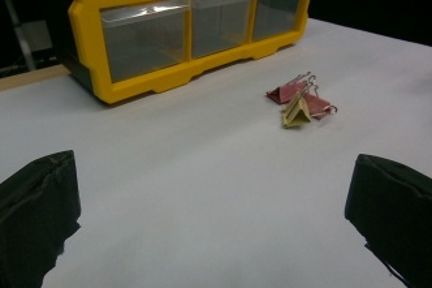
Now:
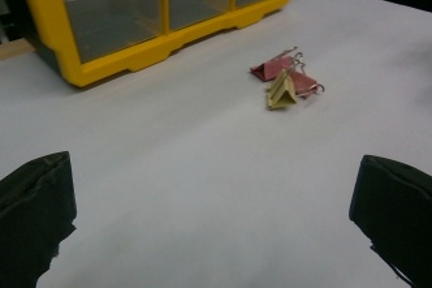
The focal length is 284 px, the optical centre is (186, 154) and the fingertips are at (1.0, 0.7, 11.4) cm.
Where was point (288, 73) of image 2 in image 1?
[302, 95]
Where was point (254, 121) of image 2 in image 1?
[269, 139]
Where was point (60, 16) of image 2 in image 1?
[98, 39]
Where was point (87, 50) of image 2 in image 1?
[118, 72]
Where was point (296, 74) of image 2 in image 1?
[309, 97]
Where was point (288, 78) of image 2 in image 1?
[302, 99]
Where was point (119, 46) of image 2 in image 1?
[145, 69]
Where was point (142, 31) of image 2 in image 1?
[166, 58]
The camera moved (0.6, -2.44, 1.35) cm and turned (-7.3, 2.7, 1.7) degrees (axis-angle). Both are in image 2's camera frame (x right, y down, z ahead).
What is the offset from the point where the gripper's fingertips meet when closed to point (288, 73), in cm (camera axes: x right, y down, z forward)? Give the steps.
Same point in image 1: (302, 95)
Lens distortion: small
With the camera's turn undone = (302, 95) rotated by (7.3, -2.7, -1.7) degrees = (288, 54)
Shift in y = 54 − 73 = -19 px
Pixels from centre = 54 − 154 = -100 px
Depth = (focal length × move down − pixels from centre × move ahead) / shift = (284 × (-2.44) − (-100) × 1.35) / (-19) = (-692.96 − (-135)) / (-19) = -557.96 / (-19) = 29.4 cm
Right of the camera = (x − centre x) × depth / focal length = (288 − 186) × 29.4 / 284 = 10.6 cm
Down from the camera = (y − centre y) × depth / focal length = (73 − 154) × 29.4 / 284 = -8.4 cm
Offset = (right, down, depth) − fingertips = (10.6, -8.4, 29.4) − (1.0, 0.7, 11.4) = (9.6, -9.1, 18.0) cm
If I closed now, would that point be between the fingertips? no
